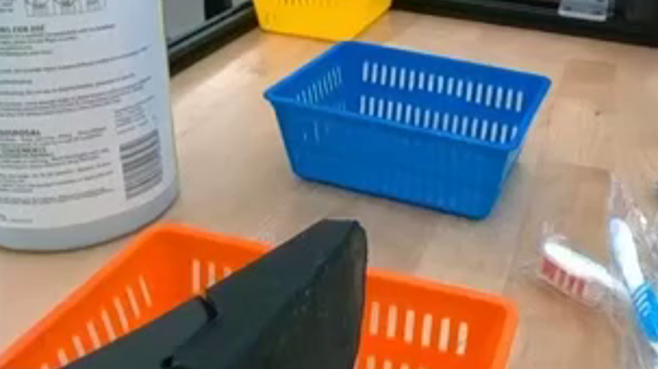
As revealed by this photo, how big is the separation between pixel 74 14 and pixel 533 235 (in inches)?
10.23

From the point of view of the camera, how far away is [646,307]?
0.977 feet

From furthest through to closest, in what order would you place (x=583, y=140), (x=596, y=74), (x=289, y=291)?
(x=596, y=74) > (x=583, y=140) > (x=289, y=291)

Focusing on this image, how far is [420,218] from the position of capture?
416 millimetres

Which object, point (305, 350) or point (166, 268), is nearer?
point (305, 350)

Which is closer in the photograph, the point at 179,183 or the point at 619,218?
the point at 619,218

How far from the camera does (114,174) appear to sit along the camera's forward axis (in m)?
0.383

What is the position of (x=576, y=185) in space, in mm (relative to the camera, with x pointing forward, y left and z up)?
(443, -162, -2)

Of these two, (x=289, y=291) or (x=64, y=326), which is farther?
(x=64, y=326)

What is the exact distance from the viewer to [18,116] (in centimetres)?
35.6

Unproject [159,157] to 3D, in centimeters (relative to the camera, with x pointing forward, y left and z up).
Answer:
(40.1, 8.7, 1.6)

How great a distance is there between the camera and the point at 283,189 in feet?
1.458

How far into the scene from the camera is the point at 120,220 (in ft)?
1.300

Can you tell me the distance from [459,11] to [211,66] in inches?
11.22

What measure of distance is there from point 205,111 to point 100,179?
16.9 cm

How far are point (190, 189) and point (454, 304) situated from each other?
223mm

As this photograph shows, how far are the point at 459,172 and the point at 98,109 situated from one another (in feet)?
0.610

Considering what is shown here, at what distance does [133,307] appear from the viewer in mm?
298

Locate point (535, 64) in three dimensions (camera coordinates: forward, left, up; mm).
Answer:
(630, -192, 112)

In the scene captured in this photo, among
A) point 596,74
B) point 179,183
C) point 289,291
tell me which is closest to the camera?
point 289,291

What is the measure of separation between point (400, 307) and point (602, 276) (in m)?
0.114

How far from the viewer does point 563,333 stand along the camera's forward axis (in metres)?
0.328

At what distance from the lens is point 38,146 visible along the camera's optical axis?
365 millimetres
